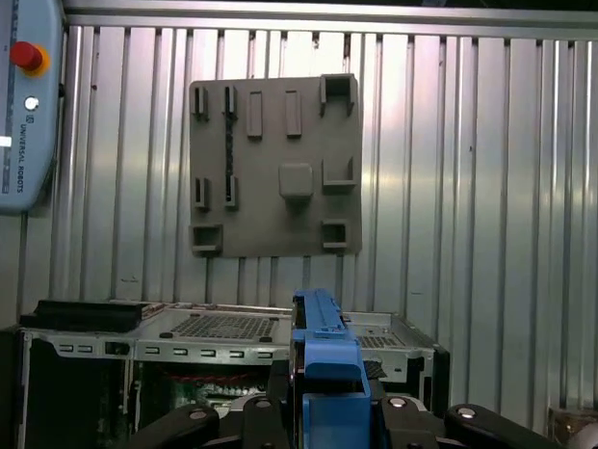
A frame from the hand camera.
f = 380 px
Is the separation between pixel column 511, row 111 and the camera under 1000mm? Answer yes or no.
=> Yes.
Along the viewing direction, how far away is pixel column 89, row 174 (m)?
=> About 0.482m.
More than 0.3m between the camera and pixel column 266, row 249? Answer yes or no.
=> Yes.
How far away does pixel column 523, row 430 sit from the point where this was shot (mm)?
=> About 103mm.
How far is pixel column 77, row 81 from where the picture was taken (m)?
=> About 0.487m.
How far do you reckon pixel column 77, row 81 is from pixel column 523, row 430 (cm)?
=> About 56.9cm.
